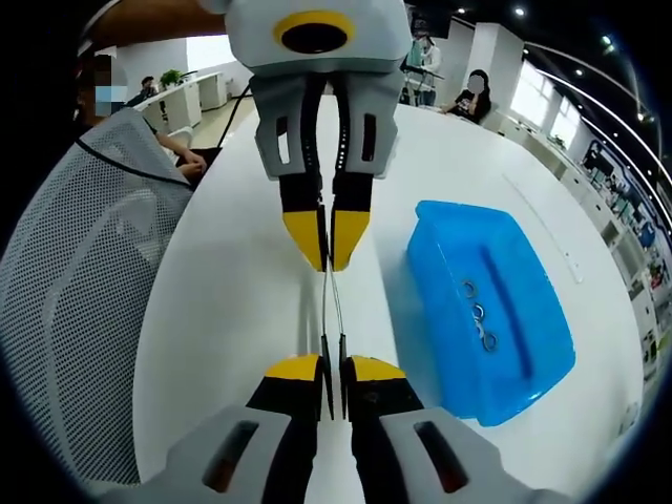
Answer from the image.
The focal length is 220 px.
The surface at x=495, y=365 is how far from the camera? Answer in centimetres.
13.4 cm
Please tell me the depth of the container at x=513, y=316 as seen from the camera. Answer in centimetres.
16.1 cm
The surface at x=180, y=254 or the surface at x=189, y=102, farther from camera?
the surface at x=189, y=102
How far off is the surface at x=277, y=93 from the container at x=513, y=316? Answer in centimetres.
26.1 cm
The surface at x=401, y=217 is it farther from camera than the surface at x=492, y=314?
yes
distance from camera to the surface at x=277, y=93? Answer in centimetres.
9.5 cm
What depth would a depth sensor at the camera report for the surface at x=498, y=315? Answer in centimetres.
16.4 cm
